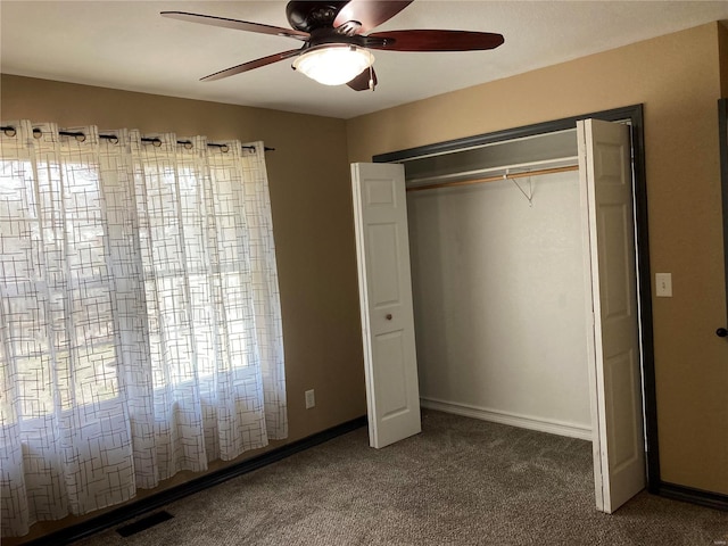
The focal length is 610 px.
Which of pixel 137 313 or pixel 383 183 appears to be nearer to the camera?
pixel 137 313

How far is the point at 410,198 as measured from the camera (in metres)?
5.04

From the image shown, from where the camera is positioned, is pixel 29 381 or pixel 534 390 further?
pixel 534 390

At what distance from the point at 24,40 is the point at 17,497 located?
6.86 feet

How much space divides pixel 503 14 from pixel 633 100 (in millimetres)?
1054

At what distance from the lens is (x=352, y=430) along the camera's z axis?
183 inches

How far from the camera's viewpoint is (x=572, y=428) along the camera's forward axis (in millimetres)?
4207

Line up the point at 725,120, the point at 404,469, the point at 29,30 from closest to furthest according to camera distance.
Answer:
1. the point at 29,30
2. the point at 725,120
3. the point at 404,469

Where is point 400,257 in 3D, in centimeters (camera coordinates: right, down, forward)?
(26, -11, 430)

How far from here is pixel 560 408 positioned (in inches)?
169

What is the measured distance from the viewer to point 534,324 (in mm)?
4406

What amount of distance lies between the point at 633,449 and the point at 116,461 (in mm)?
2743

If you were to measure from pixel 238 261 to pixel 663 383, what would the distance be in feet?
8.35

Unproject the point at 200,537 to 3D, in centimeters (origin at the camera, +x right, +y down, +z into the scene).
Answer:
(-84, 136, 311)

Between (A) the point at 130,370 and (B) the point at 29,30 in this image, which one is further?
(A) the point at 130,370

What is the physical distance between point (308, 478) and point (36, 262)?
2006mm

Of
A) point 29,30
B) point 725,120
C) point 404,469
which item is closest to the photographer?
point 29,30

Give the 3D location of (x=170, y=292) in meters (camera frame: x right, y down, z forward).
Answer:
(-1.11, 0.11, 3.47)

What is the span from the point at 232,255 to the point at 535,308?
2.18 m

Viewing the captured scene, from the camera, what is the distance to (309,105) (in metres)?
4.12

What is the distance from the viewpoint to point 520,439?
419cm

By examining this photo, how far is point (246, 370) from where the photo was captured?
3.86m

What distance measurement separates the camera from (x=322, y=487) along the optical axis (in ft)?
11.9
